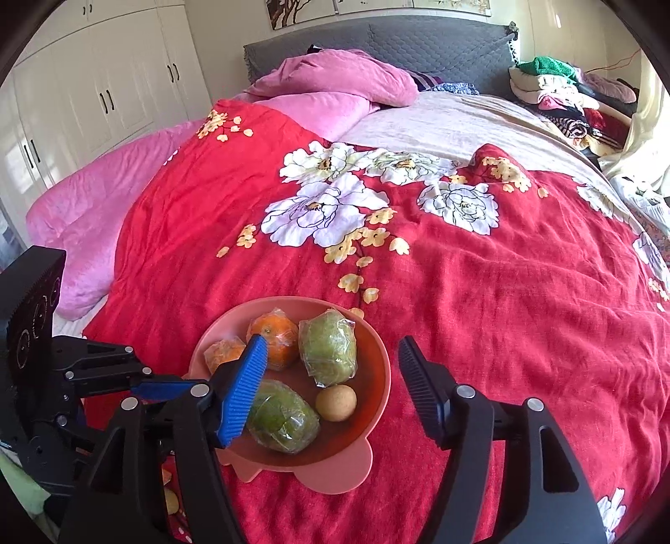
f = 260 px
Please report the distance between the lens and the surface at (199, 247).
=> About 30.9cm.
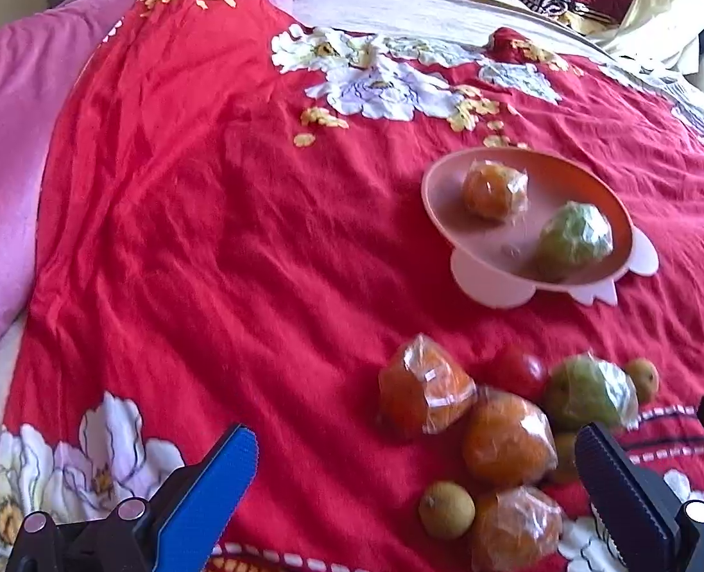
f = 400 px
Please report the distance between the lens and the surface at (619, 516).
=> About 6.4cm.
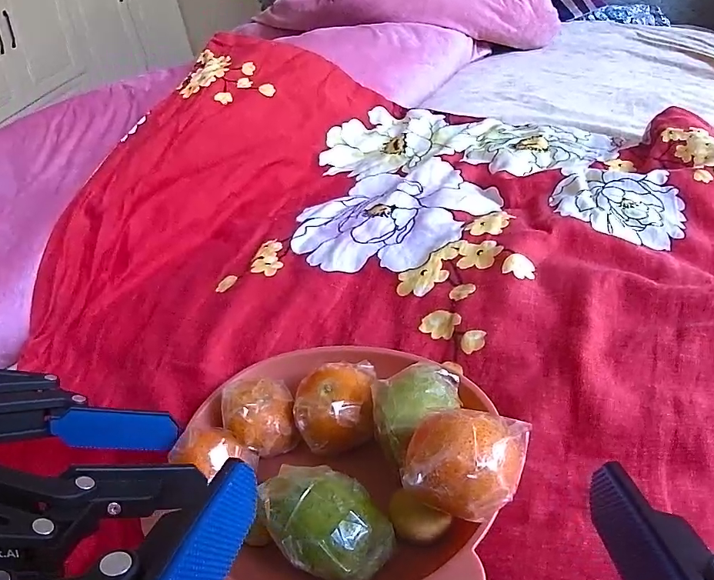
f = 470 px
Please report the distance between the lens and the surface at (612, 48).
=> About 85.3cm.
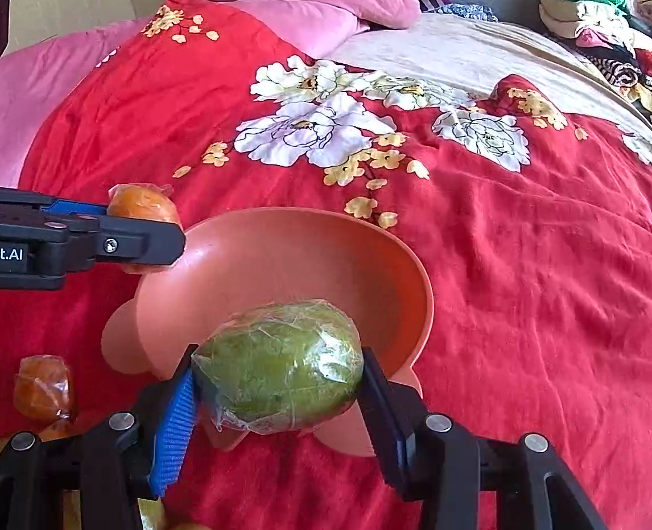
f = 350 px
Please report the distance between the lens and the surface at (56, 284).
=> About 7.6cm.
